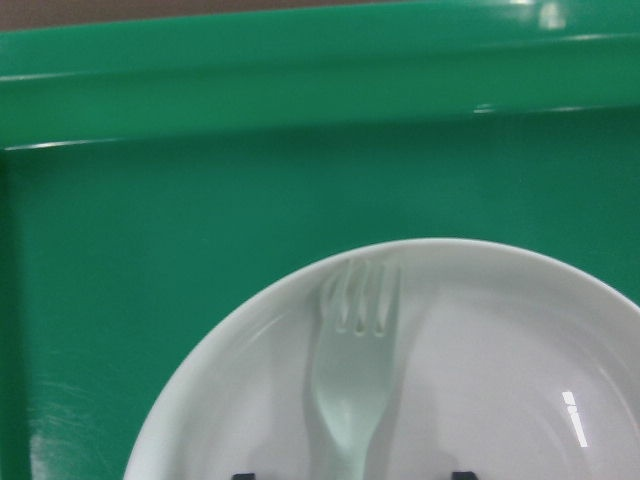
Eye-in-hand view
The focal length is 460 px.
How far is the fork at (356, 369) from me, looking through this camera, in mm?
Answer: ~152mm
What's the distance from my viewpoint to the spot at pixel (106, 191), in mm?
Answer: ~156mm
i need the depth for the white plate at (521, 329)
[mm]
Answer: ~154mm
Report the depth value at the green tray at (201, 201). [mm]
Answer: ~156mm
